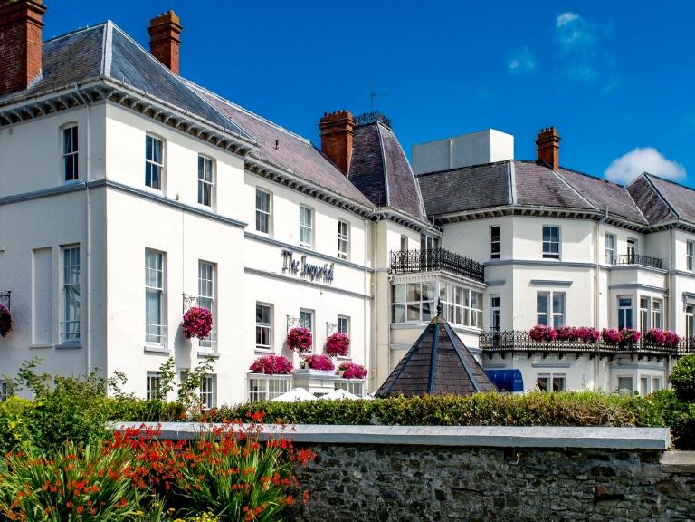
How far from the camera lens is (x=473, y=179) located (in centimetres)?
4511

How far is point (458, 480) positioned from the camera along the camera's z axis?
1154cm

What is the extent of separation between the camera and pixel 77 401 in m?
14.2

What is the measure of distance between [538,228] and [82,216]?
80.7ft

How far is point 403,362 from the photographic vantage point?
18217mm

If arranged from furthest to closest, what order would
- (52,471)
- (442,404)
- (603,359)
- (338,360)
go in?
(603,359)
(338,360)
(442,404)
(52,471)

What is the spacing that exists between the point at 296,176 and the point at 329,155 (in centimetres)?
920

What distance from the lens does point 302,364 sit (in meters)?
32.8

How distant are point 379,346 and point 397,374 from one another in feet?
65.6

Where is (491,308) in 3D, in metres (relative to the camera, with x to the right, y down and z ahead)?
(6.81, 2.24, 42.77)

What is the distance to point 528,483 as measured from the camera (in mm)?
11058

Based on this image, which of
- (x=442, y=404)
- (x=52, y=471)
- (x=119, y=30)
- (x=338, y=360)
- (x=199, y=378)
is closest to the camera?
(x=52, y=471)

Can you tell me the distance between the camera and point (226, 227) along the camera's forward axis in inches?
1115

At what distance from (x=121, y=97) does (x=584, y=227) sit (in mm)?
25697

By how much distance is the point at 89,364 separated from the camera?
23435 mm

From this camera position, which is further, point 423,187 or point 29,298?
point 423,187

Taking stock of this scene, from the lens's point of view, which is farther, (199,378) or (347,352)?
(347,352)

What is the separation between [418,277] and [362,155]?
23.5 feet

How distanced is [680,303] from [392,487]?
3740 cm

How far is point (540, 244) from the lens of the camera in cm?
4273

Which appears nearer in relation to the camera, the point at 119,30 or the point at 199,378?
the point at 199,378

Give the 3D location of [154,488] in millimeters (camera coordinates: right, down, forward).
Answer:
(-2637, 3107, 12388)

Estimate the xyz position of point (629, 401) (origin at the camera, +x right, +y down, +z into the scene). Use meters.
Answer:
(5.07, 2.53, 16.32)
